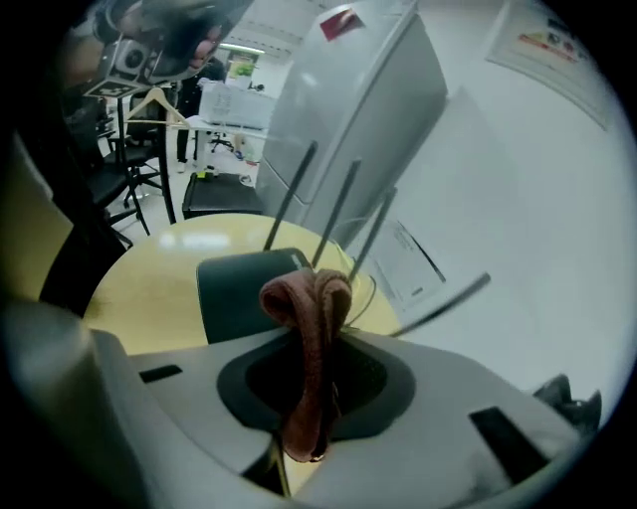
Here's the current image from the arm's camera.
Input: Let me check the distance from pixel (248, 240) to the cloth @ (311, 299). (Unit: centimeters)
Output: Roughly 25.9 centimeters in a straight line.
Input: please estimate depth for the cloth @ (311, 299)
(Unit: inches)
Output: About 3.6 inches from the camera.
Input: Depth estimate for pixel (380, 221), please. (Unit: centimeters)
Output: Somewhere near 17.3 centimeters.
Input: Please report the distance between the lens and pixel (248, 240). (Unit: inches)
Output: The depth is 11.8 inches.
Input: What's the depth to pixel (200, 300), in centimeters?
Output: The camera is 14.7 centimeters from pixel (200, 300).
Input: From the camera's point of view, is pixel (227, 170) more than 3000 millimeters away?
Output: no
